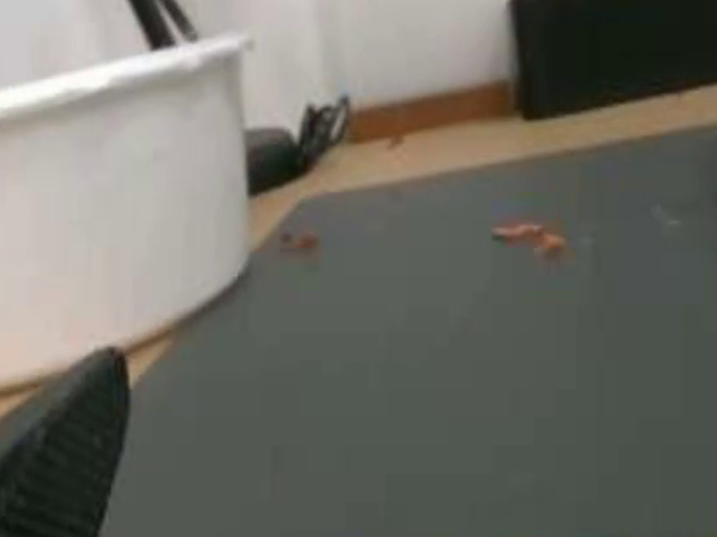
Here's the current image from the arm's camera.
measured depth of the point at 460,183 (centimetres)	54.5
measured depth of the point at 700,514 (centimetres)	19.7
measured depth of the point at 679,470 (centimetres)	21.5
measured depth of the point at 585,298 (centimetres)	33.1
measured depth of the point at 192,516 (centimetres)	25.1
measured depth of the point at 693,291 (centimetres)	31.5
